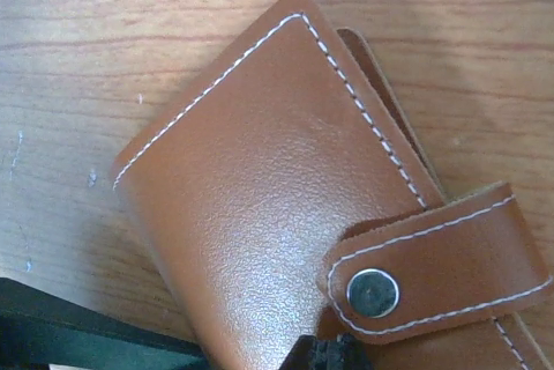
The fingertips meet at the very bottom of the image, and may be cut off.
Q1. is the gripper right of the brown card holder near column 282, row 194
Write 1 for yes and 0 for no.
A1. 1

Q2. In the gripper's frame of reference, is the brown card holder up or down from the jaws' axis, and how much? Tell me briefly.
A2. About 2.7 cm up.

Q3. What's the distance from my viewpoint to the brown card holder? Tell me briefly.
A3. Around 10.1 cm.

